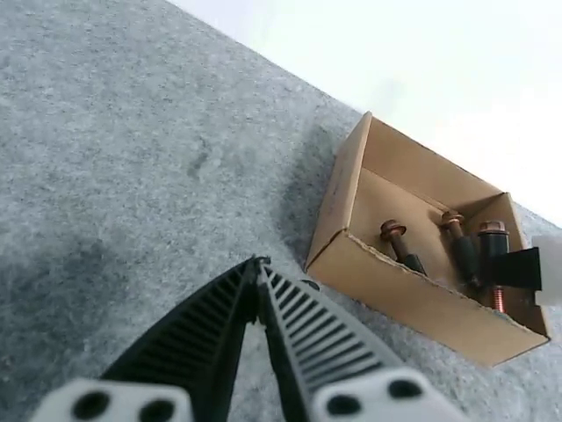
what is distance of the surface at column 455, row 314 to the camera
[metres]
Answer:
0.25 m
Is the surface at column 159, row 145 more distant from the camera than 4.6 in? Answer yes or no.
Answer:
Yes
